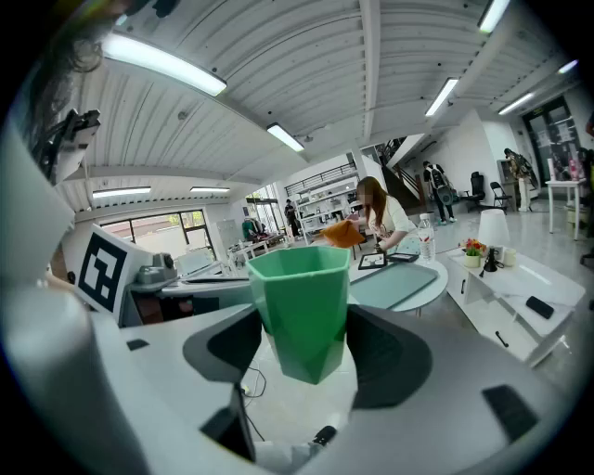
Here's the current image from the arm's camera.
Operator: How far off is the spot at pixel (171,224) from whoever took this picture?
a: 341cm
b: 171cm
Robot: a
Operator: Tell me the distance between the spot at pixel (316,229) and the spot at pixel (174,293).
a: 633cm
b: 1754cm
c: 380cm
d: 1053cm
Robot: c
Operator: How far away from the viewer does the spot at pixel (174,293) sit?
a: 10cm
b: 5cm
Robot: a
